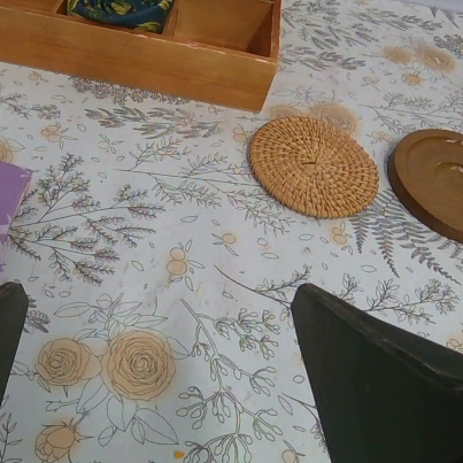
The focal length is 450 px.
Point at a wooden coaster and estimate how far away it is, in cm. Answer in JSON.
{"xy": [450, 179], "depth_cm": 34.3}
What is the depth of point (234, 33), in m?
0.406
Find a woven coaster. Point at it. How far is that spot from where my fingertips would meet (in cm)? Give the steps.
Where the fingertips would meet: at (157, 294), depth ≈ 14.9 cm
Woven coaster: at (310, 166), depth ≈ 33.2 cm
Ahead = object depth - fingertip depth = 33.2 - 14.9 = 18.3 cm
Right of the fingertips ≈ 10.9 cm
Down from the fingertips ≈ -7.2 cm
Distance = sqrt(ahead^2 + right^2 + down^2) = sqrt(18.3^2 + 10.9^2 + (-7.2)^2) = 22.5 cm
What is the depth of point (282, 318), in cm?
26.6
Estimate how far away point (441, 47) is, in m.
0.462
